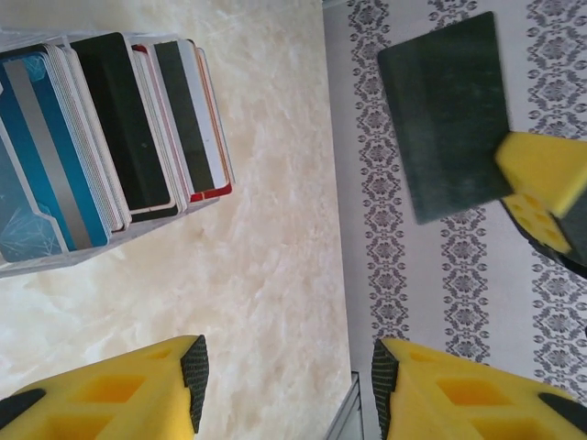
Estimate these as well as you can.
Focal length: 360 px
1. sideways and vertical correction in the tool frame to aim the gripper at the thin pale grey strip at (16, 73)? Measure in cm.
Left by 11.4 centimeters, up by 6.3 centimeters
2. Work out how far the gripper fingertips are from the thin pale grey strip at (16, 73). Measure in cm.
Roughly 15.8 centimeters
